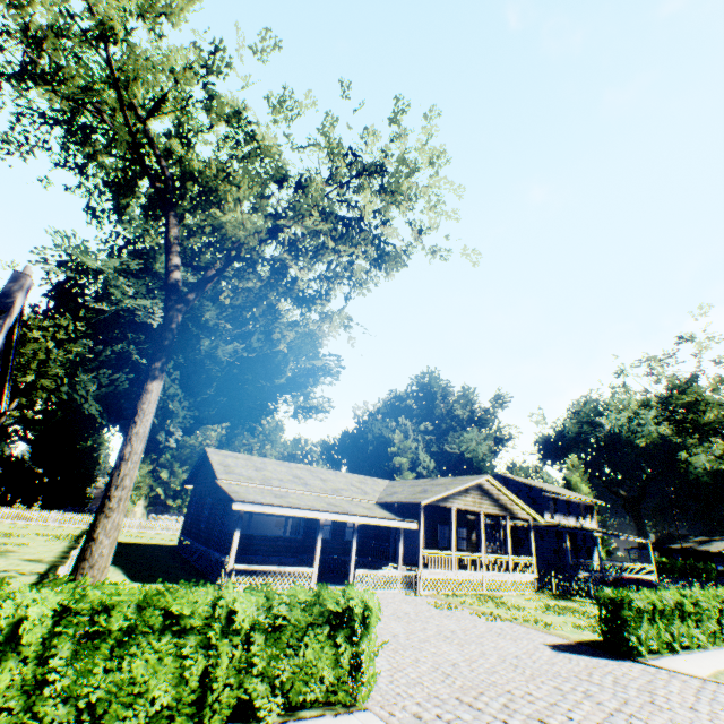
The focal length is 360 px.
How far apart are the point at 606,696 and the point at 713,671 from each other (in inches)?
224

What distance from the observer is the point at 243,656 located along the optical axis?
18.6ft

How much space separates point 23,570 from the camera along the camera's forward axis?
14625 millimetres

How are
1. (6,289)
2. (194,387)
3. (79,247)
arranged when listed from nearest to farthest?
(6,289) < (79,247) < (194,387)

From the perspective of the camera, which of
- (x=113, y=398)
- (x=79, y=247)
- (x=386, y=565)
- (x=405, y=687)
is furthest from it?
(x=113, y=398)

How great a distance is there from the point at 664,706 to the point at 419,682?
211 inches

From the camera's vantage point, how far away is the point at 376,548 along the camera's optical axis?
23.8 metres

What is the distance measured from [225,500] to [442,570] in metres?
12.7

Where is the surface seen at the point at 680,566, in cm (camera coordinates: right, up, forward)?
(4272, -2739, 4856)

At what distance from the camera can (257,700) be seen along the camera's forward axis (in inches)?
221

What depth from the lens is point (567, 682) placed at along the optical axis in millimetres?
8789

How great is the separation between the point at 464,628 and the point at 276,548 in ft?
34.7

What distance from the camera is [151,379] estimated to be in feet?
32.1

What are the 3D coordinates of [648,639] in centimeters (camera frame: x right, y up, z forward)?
(916, -887, 1156)

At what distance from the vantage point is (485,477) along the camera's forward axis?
77.3 ft

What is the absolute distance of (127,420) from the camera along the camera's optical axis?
44.0 m

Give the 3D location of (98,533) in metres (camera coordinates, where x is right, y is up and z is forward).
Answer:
(-5.89, -3.84, 8.10)

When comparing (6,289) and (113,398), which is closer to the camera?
(6,289)

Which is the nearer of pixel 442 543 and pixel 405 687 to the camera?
pixel 405 687

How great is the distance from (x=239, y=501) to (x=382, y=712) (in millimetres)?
10727

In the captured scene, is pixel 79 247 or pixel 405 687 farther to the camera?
pixel 79 247

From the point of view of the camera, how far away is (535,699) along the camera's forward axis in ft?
25.0

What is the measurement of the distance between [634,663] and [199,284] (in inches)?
699
